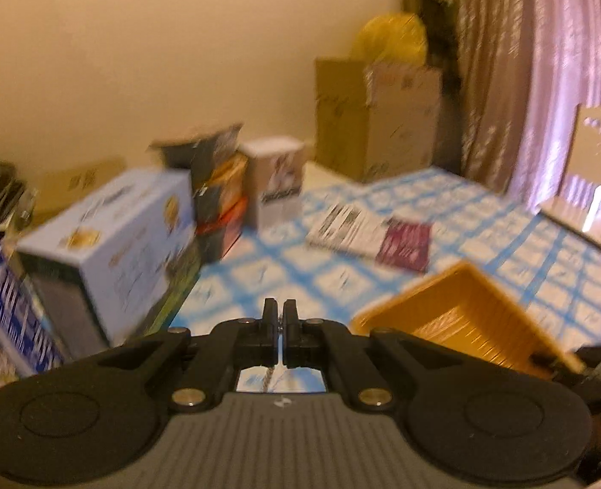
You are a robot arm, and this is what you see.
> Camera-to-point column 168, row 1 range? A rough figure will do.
Seen from the camera, point column 168, row 1 lies at a depth of 784 millimetres.
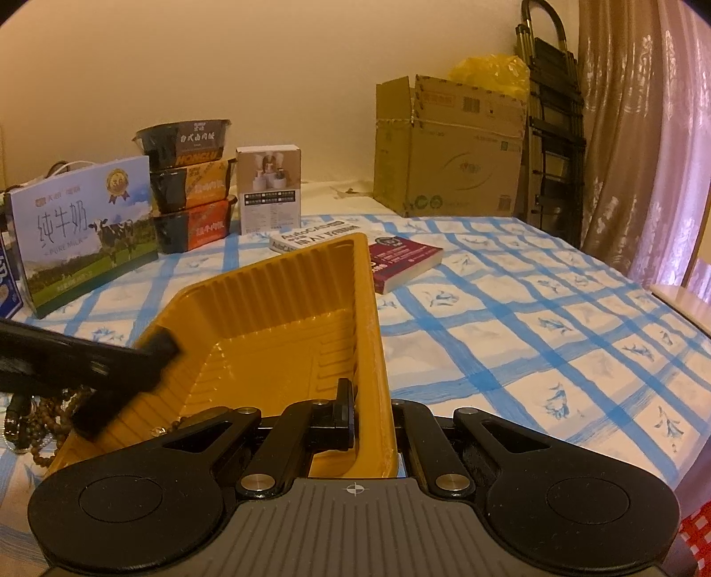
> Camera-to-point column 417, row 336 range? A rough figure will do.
Seen from the camera, point column 417, row 336 lies at a depth of 361 millimetres.
